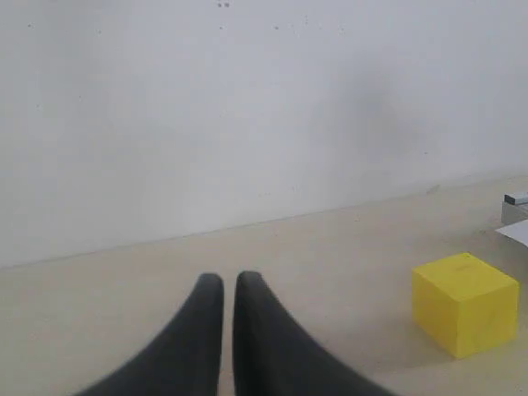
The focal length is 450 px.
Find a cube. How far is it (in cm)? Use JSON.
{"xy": [465, 303], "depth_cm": 37.3}
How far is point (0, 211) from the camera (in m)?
0.619
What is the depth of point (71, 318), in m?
0.531
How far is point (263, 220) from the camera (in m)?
0.696
